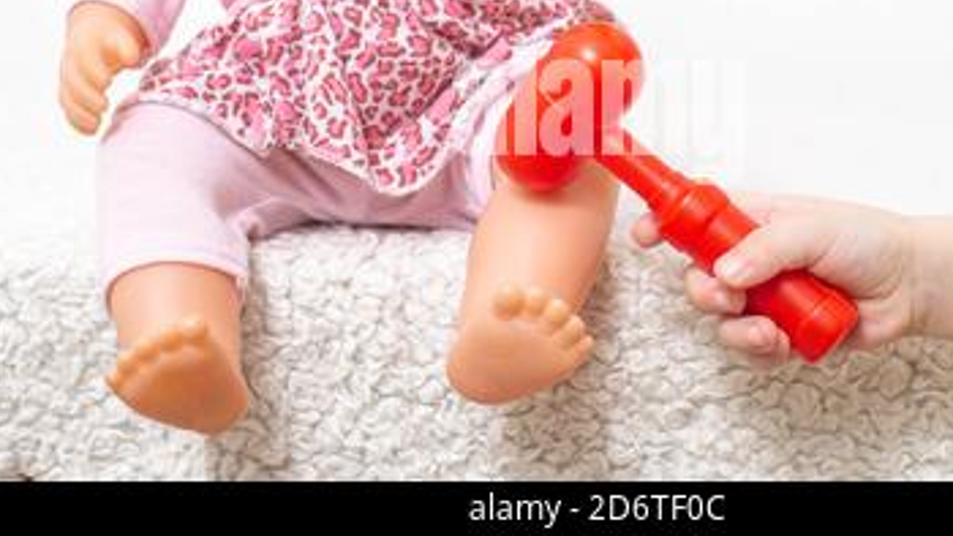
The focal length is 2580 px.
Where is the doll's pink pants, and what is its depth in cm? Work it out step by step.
Position in the image: (249, 194)
Endpoints: (99, 197), (491, 189)
Span in the image = sqrt((491 - 99)**2 + (197 - 189)**2) = 392 px
Actual span ~ 14.2 cm
Depth = focal length * actual span / span in the image = 2580 * 14.2 / 392 = 93.5 cm
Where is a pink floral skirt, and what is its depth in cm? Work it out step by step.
Position in the image: (366, 69)
Endpoints: (132, 102), (605, 14)
Span in the image = sqrt((605 - 132)**2 + (102 - 14)**2) = 481 px
Actual span ~ 18.2 cm
Depth = focal length * actual span / span in the image = 2580 * 18.2 / 481 = 97.6 cm
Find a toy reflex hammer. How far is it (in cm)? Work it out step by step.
Position in the image: (676, 199)
Endpoints: (532, 74), (840, 341)
Span in the image = sqrt((840 - 532)**2 + (341 - 74)**2) = 408 px
Actual span ~ 13.9 cm
Depth = focal length * actual span / span in the image = 2580 * 13.9 / 408 = 87.9 cm
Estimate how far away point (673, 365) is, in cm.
91.8
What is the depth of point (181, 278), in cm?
87.9
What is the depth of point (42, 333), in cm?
91.8
